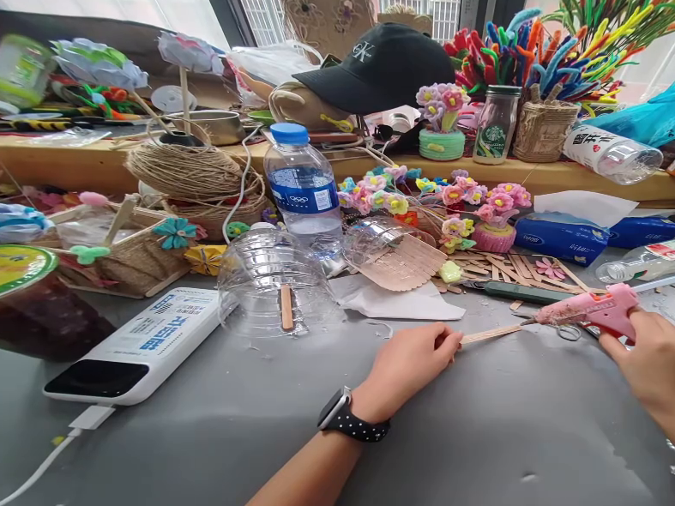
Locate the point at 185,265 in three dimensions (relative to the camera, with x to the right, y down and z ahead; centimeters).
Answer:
(-18.5, 2.4, 45.0)

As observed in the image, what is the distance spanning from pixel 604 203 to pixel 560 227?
0.071m

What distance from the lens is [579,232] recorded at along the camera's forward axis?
0.312 metres

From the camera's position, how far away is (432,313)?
12.27 inches

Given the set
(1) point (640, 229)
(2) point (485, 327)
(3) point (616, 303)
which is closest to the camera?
(3) point (616, 303)

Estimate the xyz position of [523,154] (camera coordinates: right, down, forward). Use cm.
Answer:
(29.3, -21.7, 38.3)

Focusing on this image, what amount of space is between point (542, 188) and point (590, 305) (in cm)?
28.9

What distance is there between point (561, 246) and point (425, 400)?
348 millimetres

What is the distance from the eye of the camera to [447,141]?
384 millimetres

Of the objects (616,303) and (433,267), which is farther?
(433,267)

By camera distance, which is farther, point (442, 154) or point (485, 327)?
point (442, 154)

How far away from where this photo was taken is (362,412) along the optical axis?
0.648 feet

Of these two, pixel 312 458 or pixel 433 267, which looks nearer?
pixel 312 458

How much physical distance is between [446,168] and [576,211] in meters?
0.224

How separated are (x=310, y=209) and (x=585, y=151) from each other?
0.411 metres

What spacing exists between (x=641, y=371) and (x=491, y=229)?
0.295 m

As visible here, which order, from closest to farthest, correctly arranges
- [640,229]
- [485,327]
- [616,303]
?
[616,303]
[485,327]
[640,229]

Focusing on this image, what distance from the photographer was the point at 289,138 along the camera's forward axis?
29.7 centimetres

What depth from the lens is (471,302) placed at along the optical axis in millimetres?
319

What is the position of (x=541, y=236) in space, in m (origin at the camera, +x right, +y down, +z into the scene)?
(0.314, -0.039, 0.358)

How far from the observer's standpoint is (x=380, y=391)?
0.205 metres

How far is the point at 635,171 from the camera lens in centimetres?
26.9

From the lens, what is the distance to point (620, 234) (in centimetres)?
34.0
